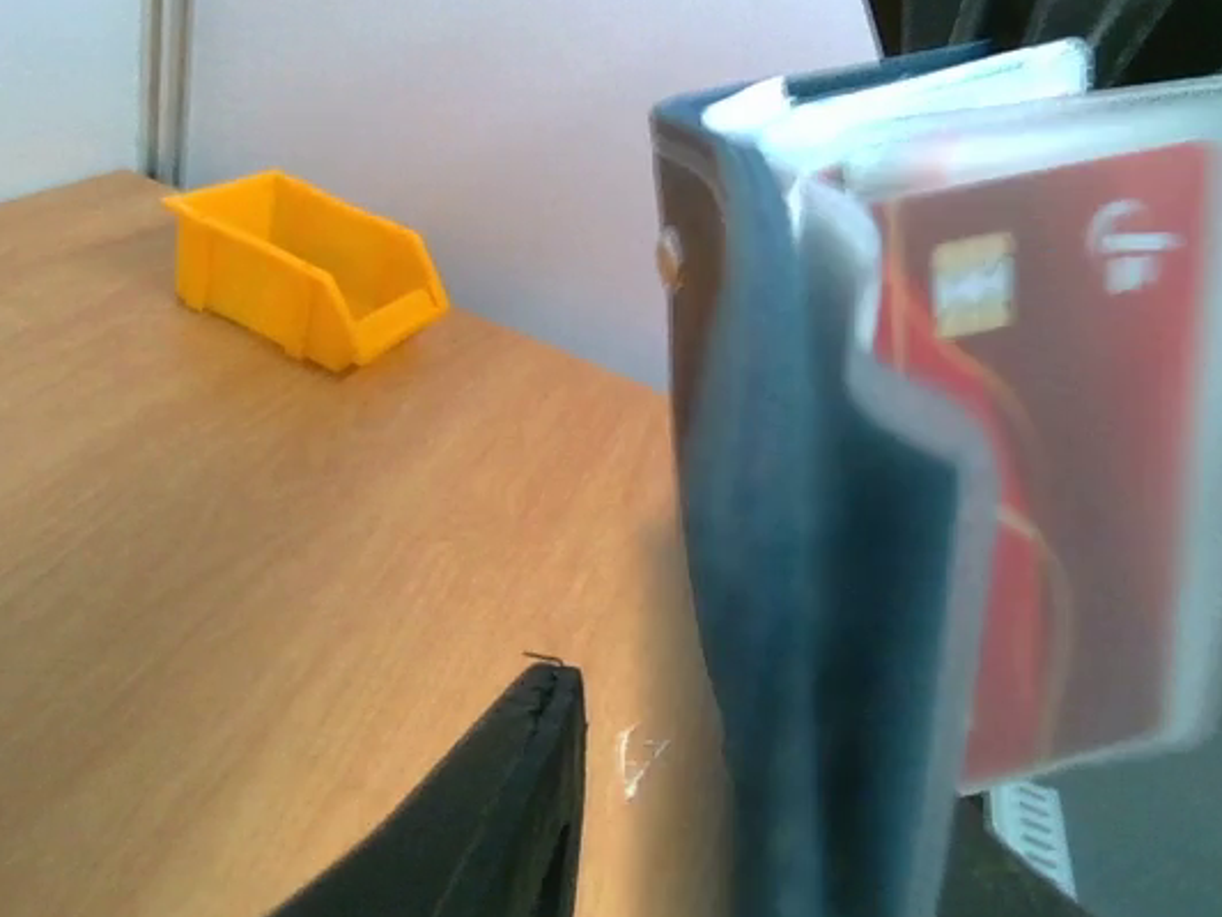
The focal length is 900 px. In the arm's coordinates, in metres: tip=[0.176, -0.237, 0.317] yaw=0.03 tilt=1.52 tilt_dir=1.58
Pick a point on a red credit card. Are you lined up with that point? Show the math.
Red credit card: pixel (1043, 295)
Spot straight below the gripper: (687, 711)
Offset right in the picture ~ 0.013 m
Offset up in the picture ~ -0.001 m
Picture right, in the arm's axes = (cos(yaw), sin(yaw)) = (cos(0.03), sin(0.03)) = (1.000, 0.030)
Picture up, in the arm's axes = (-sin(yaw), cos(yaw)) = (-0.030, 1.000)
Move = offset right * picture right + offset up * picture up = 0.013 * (1.000, 0.030) + (-0.001) * (-0.030, 1.000) = (0.013, -0.001) m
Target = tip + move = (0.176, -0.237) + (0.013, -0.001) = (0.189, -0.238) m
Distance to move = sqrt(0.013**2 + (-0.001)**2) = 0.013 m
Lined up (within 0.02 m)? 0.013 < 0.02, so yes
